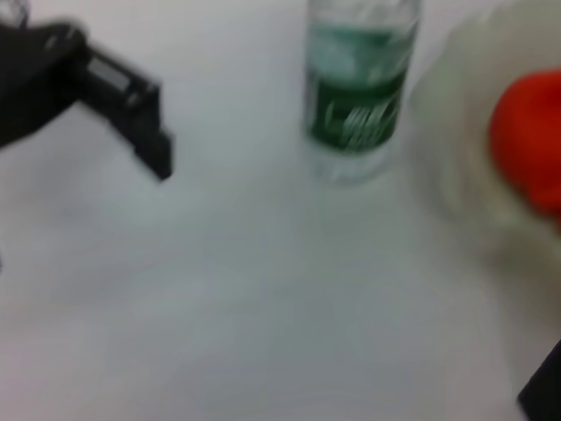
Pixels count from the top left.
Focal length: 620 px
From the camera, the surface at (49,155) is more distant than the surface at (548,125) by 0.06 m.
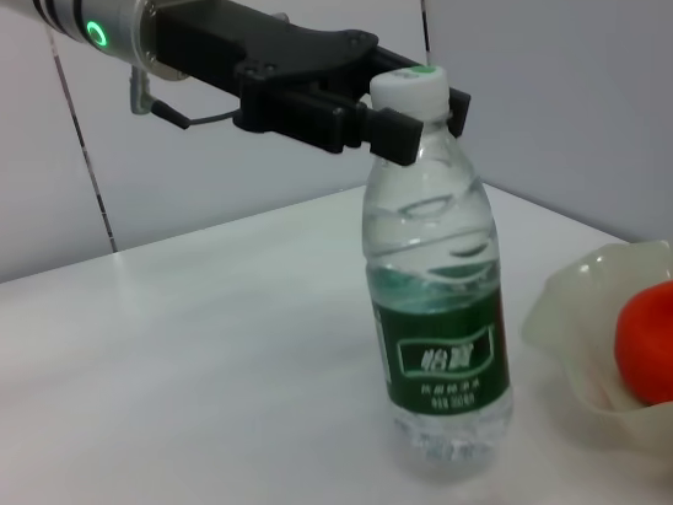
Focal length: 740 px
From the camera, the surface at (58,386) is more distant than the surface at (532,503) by 0.19 m.
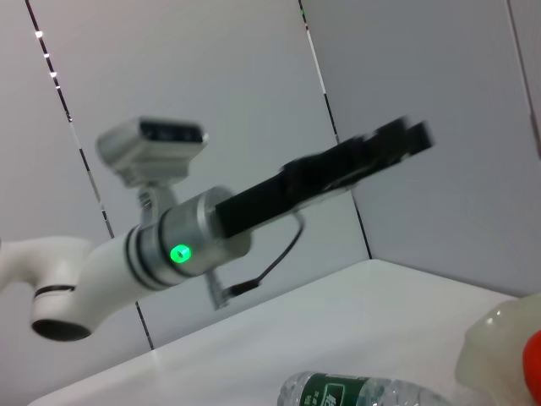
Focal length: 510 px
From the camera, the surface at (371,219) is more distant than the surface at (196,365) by 0.18 m.
